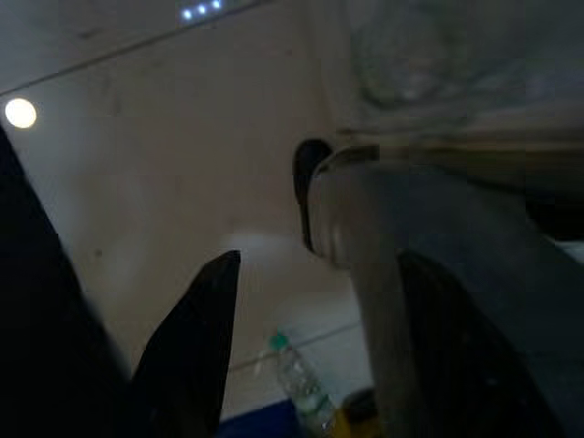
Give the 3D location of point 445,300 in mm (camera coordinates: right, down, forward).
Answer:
(35, 19, 83)

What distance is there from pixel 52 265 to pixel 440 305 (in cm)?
65.0

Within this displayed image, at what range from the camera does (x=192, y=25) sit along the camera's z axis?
548 millimetres

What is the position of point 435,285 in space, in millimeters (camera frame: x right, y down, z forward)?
(35, 16, 88)

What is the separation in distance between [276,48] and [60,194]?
412mm

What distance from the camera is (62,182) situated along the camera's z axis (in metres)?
0.576

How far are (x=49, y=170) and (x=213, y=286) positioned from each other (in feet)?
2.002

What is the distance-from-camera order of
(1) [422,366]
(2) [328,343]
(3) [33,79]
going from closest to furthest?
(1) [422,366], (3) [33,79], (2) [328,343]

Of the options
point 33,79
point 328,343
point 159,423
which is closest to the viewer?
point 159,423

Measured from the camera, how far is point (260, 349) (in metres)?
0.654

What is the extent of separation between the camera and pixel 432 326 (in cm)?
8.8

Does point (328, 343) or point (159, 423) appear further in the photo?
point (328, 343)

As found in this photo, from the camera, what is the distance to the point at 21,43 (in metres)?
0.529

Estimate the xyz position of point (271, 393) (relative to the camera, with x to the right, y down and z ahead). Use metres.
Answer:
(-0.039, 0.323, 0.674)

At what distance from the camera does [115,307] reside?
625 millimetres

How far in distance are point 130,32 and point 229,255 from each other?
1.872ft

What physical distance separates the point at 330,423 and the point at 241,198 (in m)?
0.428

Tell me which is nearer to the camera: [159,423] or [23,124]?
[159,423]

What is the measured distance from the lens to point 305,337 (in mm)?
655

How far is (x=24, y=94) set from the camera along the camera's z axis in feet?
1.786

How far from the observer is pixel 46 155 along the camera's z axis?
1.855ft

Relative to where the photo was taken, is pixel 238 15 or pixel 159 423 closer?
pixel 159 423

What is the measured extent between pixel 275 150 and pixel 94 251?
0.344 meters
